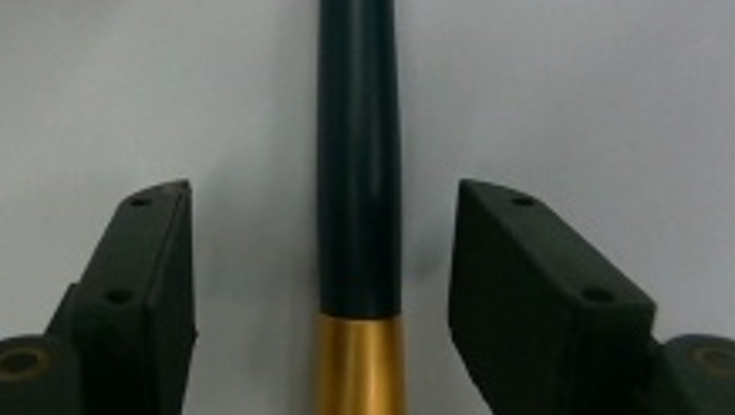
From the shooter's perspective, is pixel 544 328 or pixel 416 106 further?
pixel 416 106

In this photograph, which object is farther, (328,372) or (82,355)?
(328,372)

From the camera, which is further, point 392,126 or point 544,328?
point 392,126

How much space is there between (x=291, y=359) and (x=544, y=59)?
0.063 metres

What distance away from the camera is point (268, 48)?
0.113m

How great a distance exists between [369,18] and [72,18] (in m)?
0.046

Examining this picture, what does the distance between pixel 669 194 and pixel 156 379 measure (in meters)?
0.092

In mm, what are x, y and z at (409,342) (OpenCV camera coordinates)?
(6, 22, 123)

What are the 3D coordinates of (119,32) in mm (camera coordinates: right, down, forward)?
(-38, -27, 109)

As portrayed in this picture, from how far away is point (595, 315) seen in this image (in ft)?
0.236

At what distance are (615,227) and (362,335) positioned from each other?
46 mm

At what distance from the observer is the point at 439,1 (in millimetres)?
116

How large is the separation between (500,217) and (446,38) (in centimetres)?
4.0

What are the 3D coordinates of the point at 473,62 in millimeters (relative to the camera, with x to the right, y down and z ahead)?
(16, -23, 118)

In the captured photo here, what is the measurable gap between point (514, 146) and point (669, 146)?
25 mm

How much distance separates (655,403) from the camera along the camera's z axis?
0.231 ft

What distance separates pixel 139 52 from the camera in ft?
0.359

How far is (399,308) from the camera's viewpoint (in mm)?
116

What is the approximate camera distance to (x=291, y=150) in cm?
11.5

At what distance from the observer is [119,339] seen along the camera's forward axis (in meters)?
0.066

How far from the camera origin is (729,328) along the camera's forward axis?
131mm
